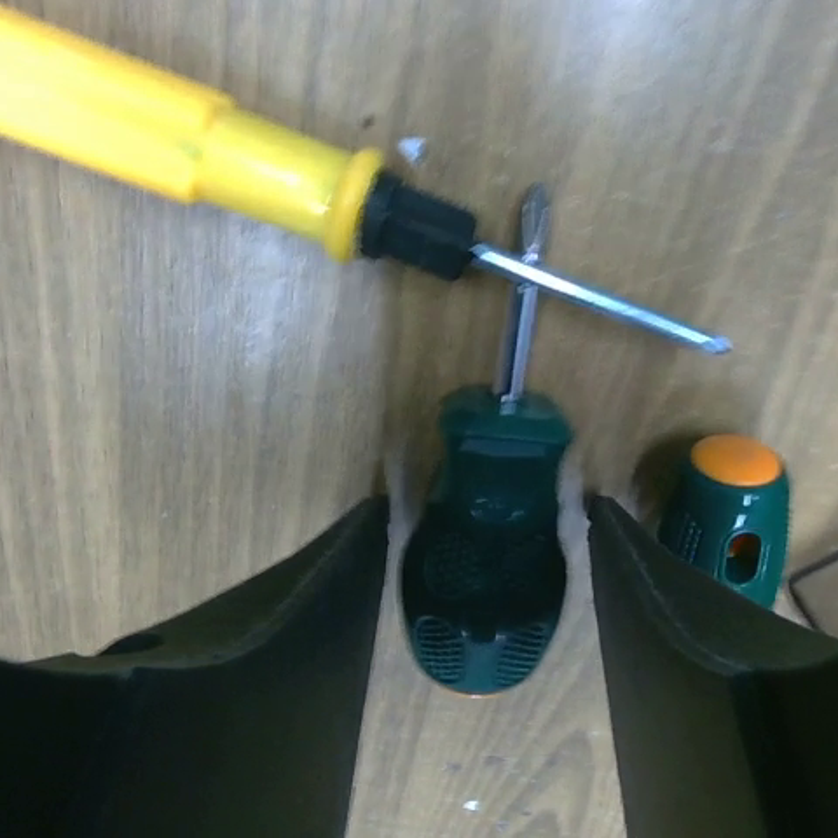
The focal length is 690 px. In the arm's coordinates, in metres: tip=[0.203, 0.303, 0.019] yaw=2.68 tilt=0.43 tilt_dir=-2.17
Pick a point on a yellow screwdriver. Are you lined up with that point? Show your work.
Yellow screwdriver: at (34, 82)
Spot straight below the gripper: (486, 513)
Gap right in the picture ~ -0.063 m
Gap up in the picture ~ 0.085 m
Picture right, in the arm's axes = (cos(yaw), sin(yaw)) = (cos(2.68), sin(2.68)) = (-0.895, 0.445)
Picture up, in the arm's axes = (-sin(yaw), cos(yaw)) = (-0.445, -0.895)
Move = gap right * picture right + gap up * picture up = -0.063 * (-0.895, 0.445) + 0.085 * (-0.445, -0.895) = (0.019, -0.104) m
Target = tip + move = (0.203, 0.303) + (0.019, -0.104) = (0.222, 0.199) m
Length of the move = sqrt(0.019**2 + (-0.104)**2) = 0.106 m
Lined up (within 0.02 m)? 0.106 >= 0.02, so no
